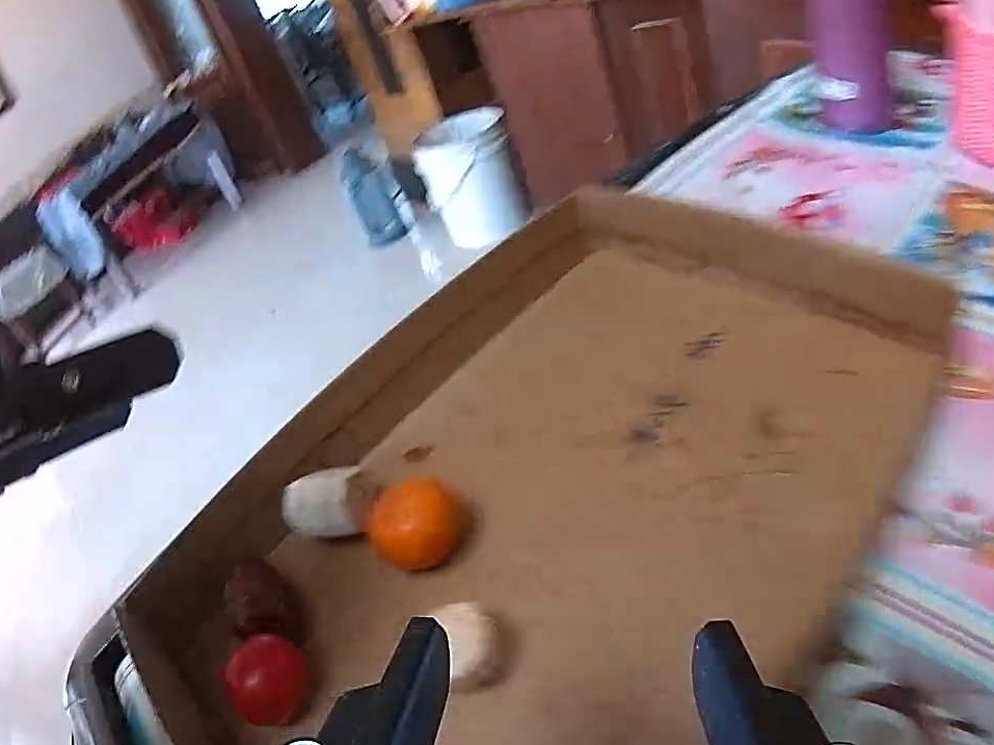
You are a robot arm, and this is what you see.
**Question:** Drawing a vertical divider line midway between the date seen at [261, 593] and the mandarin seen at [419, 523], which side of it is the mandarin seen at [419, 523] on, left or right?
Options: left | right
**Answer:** right

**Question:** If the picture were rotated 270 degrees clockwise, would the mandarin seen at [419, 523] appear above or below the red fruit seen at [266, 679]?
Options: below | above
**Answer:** above

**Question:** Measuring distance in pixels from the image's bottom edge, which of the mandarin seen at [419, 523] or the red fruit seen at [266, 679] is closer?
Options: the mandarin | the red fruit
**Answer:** the red fruit

